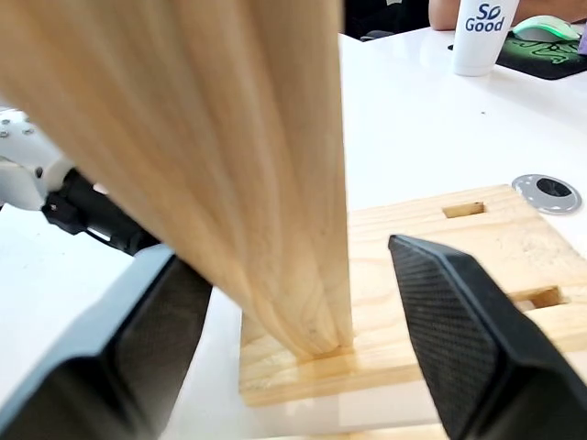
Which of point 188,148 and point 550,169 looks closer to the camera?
point 188,148

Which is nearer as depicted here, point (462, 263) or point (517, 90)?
point (462, 263)

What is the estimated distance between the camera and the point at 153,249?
2.88 inches

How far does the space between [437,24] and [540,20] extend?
0.217 metres

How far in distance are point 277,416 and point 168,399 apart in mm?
123

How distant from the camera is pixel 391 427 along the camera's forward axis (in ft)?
0.514

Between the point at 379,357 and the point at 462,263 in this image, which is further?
the point at 379,357

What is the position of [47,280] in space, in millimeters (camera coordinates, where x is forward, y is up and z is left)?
(258, -44, 234)

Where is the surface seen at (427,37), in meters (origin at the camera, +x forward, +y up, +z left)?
(0.646, 0.456, -0.300)

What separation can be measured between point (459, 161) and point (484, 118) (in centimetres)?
11.5

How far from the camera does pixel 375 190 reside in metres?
0.294

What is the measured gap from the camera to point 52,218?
0.180m

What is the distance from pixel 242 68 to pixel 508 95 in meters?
0.513

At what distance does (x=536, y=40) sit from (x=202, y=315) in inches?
32.12

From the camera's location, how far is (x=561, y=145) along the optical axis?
312 millimetres

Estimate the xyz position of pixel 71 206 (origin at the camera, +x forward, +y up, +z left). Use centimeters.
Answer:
(17.9, 1.7, 14.6)

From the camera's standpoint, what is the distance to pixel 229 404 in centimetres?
17.6

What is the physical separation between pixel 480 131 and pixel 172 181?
0.404 meters

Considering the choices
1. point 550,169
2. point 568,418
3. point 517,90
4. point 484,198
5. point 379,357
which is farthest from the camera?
point 517,90

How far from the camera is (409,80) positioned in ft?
1.582

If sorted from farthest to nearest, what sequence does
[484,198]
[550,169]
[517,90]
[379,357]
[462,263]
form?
1. [517,90]
2. [550,169]
3. [484,198]
4. [379,357]
5. [462,263]

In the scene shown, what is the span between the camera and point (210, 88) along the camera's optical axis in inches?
1.75

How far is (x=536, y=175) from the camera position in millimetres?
279
